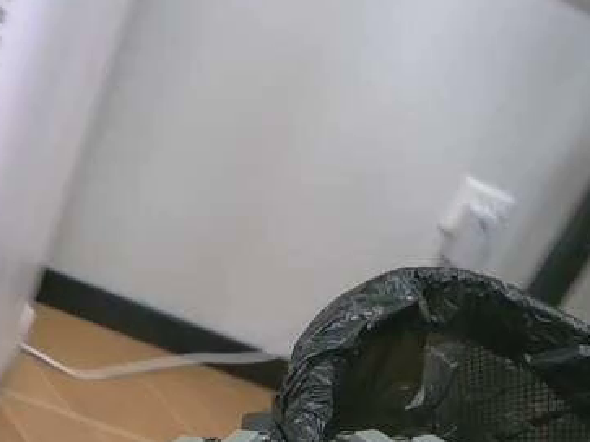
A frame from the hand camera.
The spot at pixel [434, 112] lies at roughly 92.2 centimetres from the camera.
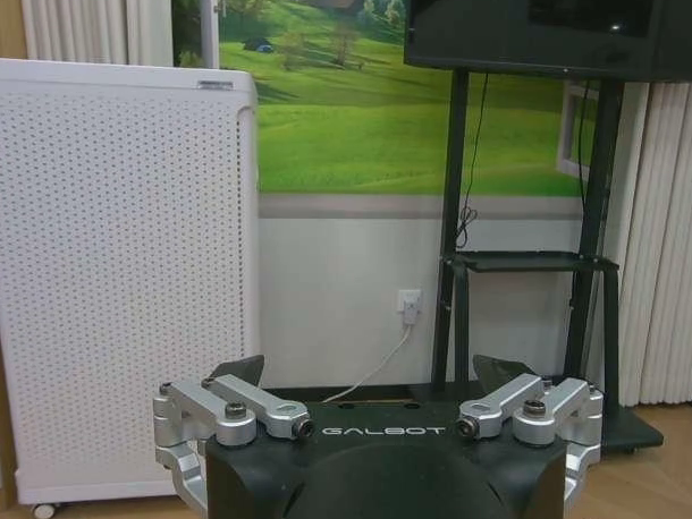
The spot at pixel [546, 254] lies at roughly 158.2 centimetres from the camera.
